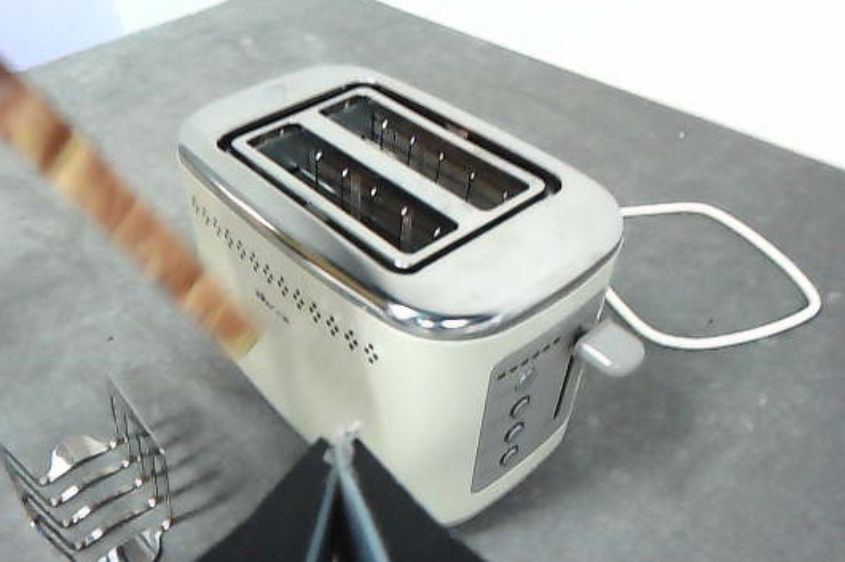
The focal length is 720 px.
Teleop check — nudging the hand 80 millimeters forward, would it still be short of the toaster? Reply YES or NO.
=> YES
